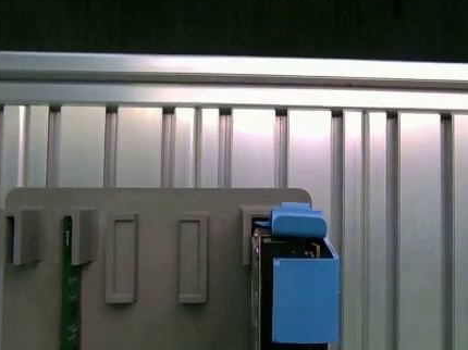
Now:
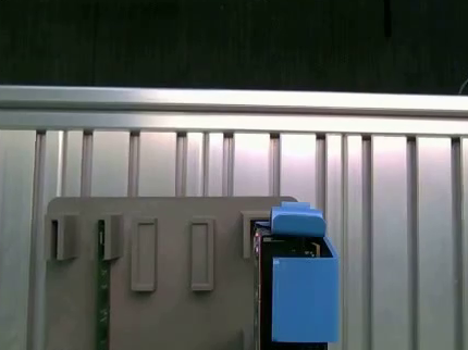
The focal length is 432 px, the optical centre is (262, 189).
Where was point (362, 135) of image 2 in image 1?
[387, 111]
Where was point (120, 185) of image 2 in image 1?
[94, 172]
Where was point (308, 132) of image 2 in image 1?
[322, 107]
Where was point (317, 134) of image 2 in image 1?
[332, 110]
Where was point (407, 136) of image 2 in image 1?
[441, 113]
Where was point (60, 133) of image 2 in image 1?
[21, 108]
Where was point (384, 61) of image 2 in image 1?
[393, 42]
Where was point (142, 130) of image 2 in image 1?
[120, 106]
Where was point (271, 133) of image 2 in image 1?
[277, 108]
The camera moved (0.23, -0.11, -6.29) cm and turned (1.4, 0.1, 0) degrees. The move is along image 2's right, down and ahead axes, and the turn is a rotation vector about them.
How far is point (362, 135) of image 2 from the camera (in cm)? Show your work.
Same point in image 1: (387, 111)
Lens distortion: small
Without the rotation = (387, 111) rotated by (-1.4, -0.1, 0) degrees = (386, 122)
Disparity in x = 386 − 362 = 24 px
Pixels from centre = 386 − 262 = 124 px
Depth = (focal length × move right − pixels from centre × move ahead) / disparity = (432 × 0.23 − 124 × (-6.29)) / 24 = (99.36 − (-779.96)) / 24 = 879.32 / 24 = 36.6 cm
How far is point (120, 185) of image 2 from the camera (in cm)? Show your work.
Same point in image 1: (94, 172)
Lens distortion: small
Without the rotation = (94, 172) rotated by (-1.4, -0.1, 0) degrees = (93, 183)
Disparity in x = 93 − 120 = -27 px
Pixels from centre = 93 − 262 = -169 px
Depth = (focal length × move right − pixels from centre × move ahead) / disparity = (432 × 0.23 − (-169) × (-6.29)) / (-27) = (99.36 − 1063.01) / (-27) = -963.65 / (-27) = 35.7 cm
